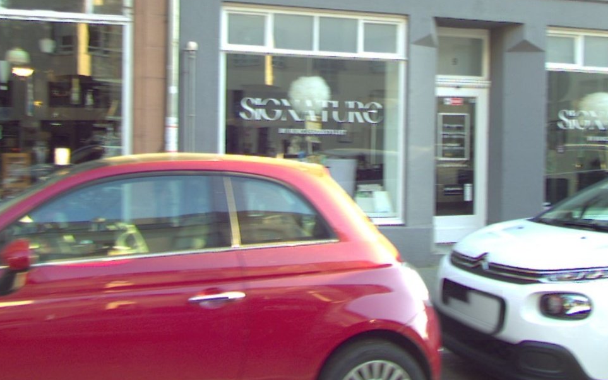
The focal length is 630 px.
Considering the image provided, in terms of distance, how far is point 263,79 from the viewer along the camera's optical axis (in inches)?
501

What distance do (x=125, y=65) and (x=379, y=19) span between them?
3178 mm

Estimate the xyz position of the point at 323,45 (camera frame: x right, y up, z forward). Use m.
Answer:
(0.23, 1.68, 7.56)

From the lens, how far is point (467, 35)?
29.3ft

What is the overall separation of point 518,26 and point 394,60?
1.68 m

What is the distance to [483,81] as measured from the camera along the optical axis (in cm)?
884

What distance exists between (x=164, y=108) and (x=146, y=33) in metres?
0.83

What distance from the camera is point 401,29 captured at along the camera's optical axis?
7.88 metres

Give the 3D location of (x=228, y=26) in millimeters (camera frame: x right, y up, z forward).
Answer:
(-887, 1838, 7192)

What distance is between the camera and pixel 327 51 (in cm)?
755

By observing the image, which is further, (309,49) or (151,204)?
(309,49)

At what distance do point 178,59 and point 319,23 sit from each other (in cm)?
183

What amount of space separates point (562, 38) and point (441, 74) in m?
1.77

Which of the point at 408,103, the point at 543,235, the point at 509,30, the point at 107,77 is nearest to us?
the point at 543,235

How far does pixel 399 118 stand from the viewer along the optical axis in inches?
320

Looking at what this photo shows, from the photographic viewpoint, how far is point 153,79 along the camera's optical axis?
268 inches

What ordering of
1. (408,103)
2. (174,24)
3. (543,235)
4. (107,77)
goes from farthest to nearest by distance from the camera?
(408,103), (107,77), (174,24), (543,235)

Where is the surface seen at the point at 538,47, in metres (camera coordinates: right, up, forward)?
(3.06, 1.81, 8.52)

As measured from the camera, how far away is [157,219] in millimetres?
3079

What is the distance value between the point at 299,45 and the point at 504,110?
303 centimetres

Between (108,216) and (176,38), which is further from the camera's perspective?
(176,38)

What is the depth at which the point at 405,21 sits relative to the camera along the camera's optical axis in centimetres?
787

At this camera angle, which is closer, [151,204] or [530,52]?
[151,204]
